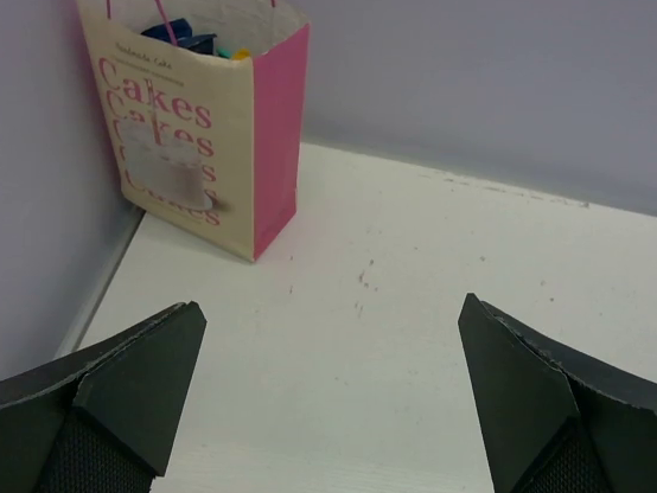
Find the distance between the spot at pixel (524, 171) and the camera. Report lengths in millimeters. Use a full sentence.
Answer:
Seen from the camera, the spot at pixel (524, 171) lies at a depth of 759 mm.
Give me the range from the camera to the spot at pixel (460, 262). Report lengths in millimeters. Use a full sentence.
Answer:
The image puts the spot at pixel (460, 262) at a depth of 638 mm.
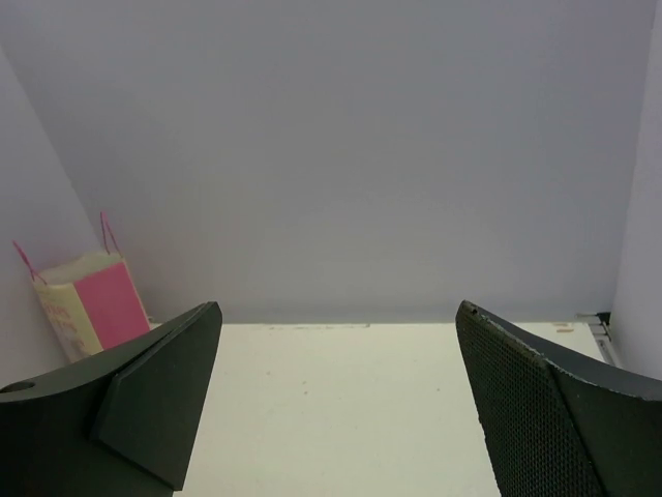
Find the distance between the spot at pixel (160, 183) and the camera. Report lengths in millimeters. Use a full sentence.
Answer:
Seen from the camera, the spot at pixel (160, 183) lies at a depth of 923 mm.
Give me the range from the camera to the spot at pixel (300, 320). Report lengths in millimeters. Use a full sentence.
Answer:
The image puts the spot at pixel (300, 320) at a depth of 1016 mm.
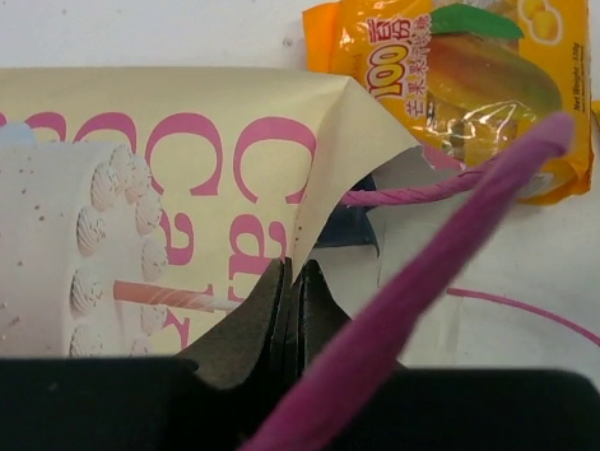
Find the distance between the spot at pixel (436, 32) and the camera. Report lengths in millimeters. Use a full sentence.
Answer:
Seen from the camera, the spot at pixel (436, 32) lies at a depth of 284 mm.
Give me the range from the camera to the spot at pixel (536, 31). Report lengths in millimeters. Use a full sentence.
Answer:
The image puts the spot at pixel (536, 31) at a depth of 273 mm.
